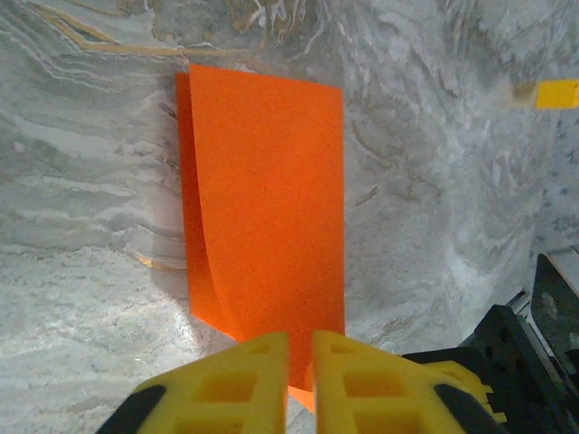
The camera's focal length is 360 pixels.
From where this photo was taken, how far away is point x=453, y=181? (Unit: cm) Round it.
approximately 31 cm
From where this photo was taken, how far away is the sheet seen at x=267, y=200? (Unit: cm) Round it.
approximately 16 cm
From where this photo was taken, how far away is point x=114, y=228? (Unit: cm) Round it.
approximately 12 cm
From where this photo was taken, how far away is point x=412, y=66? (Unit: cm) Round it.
approximately 23 cm
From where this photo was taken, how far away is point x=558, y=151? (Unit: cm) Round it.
approximately 57 cm
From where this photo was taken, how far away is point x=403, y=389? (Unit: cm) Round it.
approximately 6 cm
